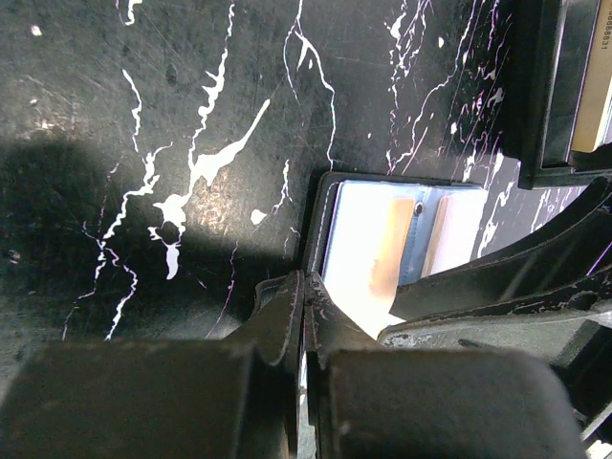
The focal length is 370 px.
So how far is the point at (424, 305) from the point at (474, 104)? [meters] -> Just about 0.121m.
How far off is the point at (418, 172) from whoever took this picture? [meters] -> Around 0.196m.
How far from the camera would you say the point at (51, 225) is? [meters] -> That's 0.089m.
